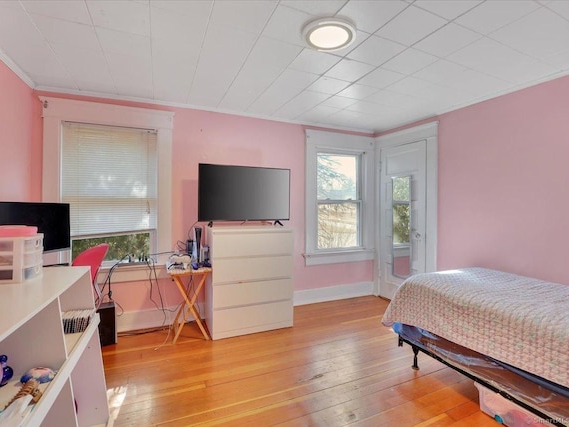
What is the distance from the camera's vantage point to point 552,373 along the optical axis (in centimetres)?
146

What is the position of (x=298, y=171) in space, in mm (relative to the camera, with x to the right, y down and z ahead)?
(189, -548, 3865)

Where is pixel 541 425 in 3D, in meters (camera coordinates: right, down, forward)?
(1.38, 1.14, 1.54)

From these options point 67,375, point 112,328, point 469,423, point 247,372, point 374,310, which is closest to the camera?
point 67,375

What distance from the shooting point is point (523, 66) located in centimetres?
222

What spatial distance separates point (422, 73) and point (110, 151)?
9.87ft

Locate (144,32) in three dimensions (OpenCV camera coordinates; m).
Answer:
(-0.88, -1.14, 1.91)

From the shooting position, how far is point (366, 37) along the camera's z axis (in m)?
1.91

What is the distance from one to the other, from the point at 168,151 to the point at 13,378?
2457 mm

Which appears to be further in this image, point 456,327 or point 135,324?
point 135,324

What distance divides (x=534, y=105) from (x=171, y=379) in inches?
147

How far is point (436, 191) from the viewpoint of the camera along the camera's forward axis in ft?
11.1

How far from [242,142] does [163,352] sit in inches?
91.5

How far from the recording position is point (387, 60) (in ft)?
7.23

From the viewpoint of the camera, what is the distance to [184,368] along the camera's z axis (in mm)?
2392

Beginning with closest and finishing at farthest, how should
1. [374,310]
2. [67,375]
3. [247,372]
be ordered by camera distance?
[67,375]
[247,372]
[374,310]

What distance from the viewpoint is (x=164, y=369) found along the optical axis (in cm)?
238

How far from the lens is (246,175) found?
10.8ft

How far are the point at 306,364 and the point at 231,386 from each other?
24.8 inches

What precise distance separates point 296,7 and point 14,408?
2.04 metres

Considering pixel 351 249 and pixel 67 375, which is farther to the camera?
pixel 351 249

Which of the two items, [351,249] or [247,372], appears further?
[351,249]

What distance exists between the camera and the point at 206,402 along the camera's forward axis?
197cm
